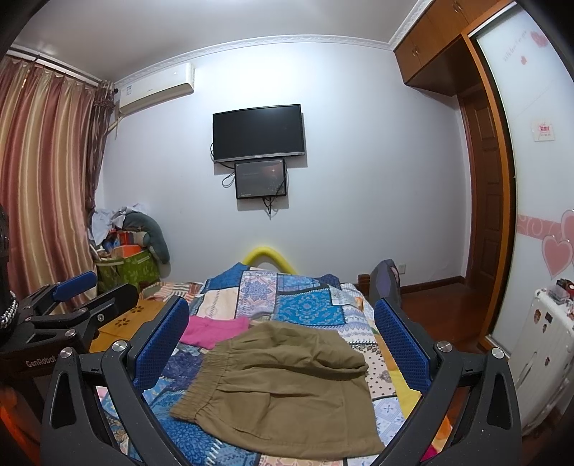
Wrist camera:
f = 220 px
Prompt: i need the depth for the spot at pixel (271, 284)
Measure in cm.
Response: Depth: 99.9 cm.

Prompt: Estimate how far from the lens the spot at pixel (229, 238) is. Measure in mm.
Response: 1811 mm.

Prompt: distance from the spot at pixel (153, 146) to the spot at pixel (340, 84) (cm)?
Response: roughly 178.3 cm

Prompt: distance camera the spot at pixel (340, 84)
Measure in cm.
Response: 154.6 cm, roughly.

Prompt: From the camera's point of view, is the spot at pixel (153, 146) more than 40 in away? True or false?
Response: true

